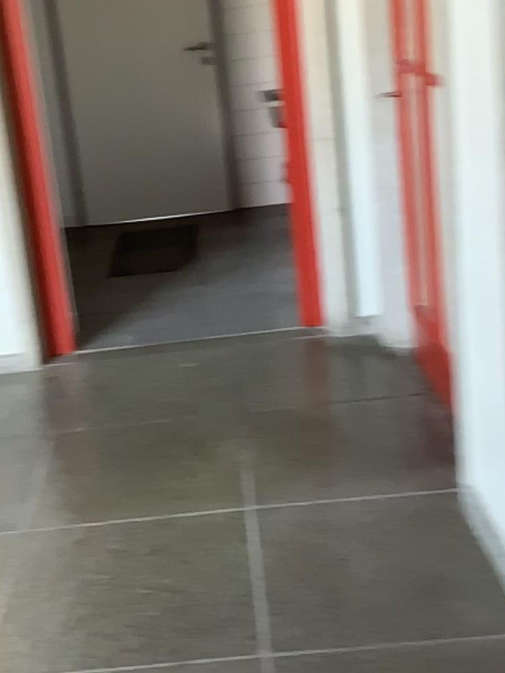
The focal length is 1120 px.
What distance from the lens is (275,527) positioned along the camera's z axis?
3151mm

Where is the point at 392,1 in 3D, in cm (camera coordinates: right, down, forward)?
(49, -118, 390)

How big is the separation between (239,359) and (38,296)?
2.83 feet

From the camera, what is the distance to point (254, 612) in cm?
277

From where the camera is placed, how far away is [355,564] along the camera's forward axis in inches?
116

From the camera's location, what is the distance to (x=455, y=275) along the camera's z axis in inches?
125

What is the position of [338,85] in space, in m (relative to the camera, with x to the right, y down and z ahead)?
(0.33, -0.97, 4.28)

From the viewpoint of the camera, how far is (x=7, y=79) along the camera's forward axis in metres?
4.26

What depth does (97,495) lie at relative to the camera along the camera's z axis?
11.2ft

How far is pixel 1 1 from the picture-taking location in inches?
164

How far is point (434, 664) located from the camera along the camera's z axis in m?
2.54

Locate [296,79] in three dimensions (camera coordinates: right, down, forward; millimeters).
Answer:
(173, -987, 4269)

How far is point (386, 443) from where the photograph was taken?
11.8 ft
